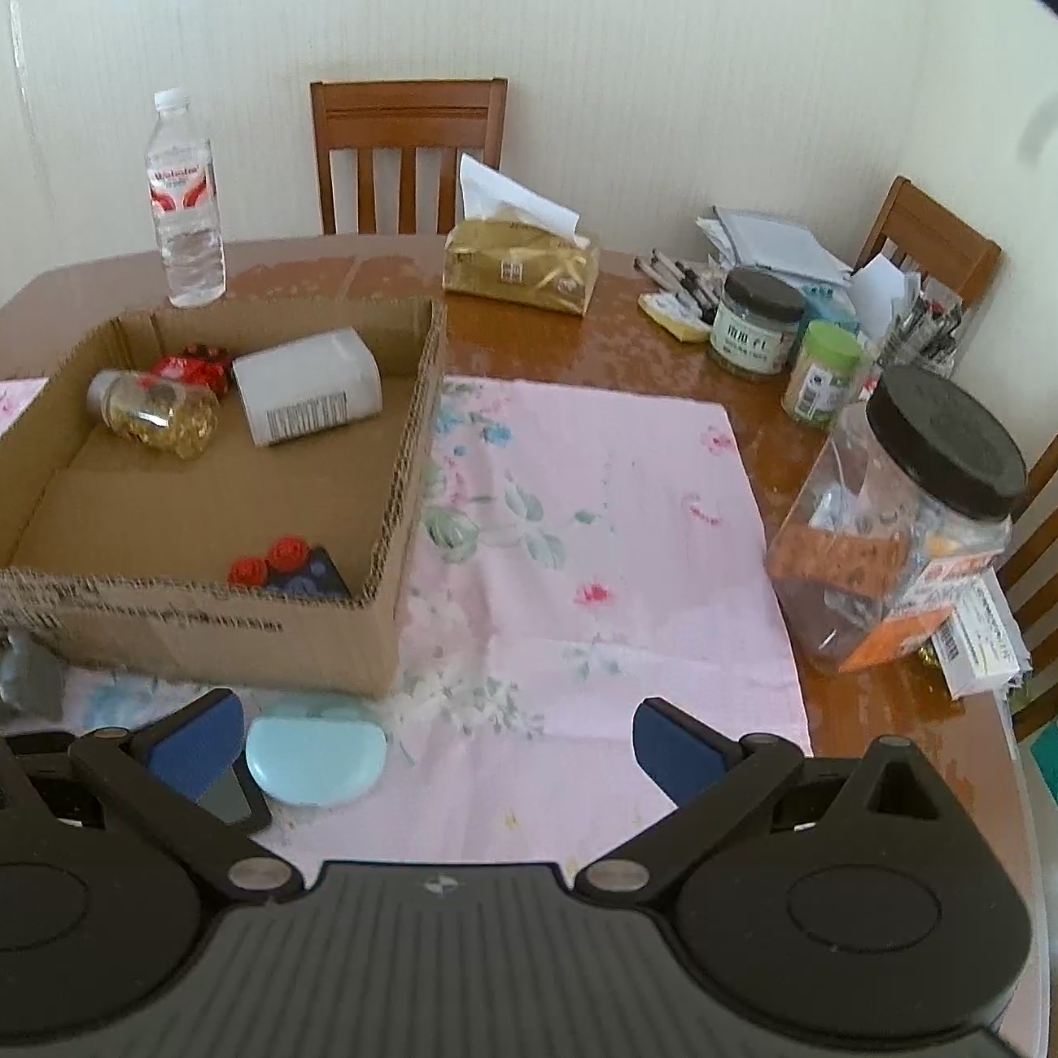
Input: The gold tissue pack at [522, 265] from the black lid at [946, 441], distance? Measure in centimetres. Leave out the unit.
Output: 37.9
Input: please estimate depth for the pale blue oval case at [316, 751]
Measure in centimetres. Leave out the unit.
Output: 23.2
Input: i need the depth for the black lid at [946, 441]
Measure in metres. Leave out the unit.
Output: 0.184
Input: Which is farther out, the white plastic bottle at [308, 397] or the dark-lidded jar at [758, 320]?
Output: dark-lidded jar
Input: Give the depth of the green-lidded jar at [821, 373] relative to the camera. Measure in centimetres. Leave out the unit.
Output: 37.2
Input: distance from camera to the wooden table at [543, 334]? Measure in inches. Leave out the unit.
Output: 18.6
